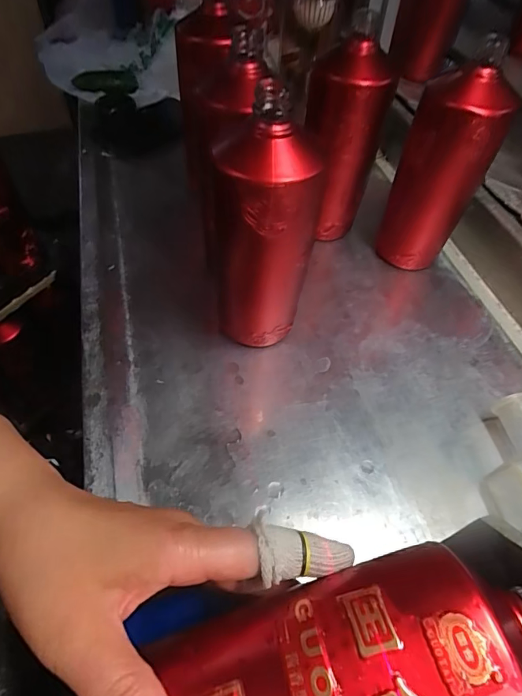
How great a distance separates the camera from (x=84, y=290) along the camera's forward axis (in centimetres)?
43.7

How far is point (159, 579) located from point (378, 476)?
0.214 meters

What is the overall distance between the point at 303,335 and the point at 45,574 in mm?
304

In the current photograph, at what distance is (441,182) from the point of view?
422 millimetres

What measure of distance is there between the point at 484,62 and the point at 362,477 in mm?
375

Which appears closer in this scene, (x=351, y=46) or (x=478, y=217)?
(x=351, y=46)

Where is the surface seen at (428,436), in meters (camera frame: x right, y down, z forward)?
(0.147, 0.077, 0.373)

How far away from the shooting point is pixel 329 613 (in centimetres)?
17.7

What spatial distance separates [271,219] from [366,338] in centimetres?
19.2

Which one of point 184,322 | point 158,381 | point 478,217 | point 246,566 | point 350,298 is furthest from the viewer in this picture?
point 478,217

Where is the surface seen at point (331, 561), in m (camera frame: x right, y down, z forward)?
(0.034, 0.103, 0.204)

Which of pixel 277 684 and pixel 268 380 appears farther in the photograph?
pixel 268 380

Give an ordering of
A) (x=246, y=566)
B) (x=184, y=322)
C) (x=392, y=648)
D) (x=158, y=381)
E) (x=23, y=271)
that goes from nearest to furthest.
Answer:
(x=392, y=648) → (x=246, y=566) → (x=158, y=381) → (x=184, y=322) → (x=23, y=271)

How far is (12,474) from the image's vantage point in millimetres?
209

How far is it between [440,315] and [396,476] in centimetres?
20.7

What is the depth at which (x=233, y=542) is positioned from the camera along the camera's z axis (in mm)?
195

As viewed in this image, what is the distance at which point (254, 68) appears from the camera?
34.5cm

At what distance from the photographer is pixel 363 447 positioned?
36.0cm

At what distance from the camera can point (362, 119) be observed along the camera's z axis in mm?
418

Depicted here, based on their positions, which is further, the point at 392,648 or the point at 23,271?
the point at 23,271

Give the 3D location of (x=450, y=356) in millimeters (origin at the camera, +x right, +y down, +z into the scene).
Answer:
(192, 8, 432)

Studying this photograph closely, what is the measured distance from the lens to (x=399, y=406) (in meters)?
0.392

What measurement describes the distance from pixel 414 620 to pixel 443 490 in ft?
0.650
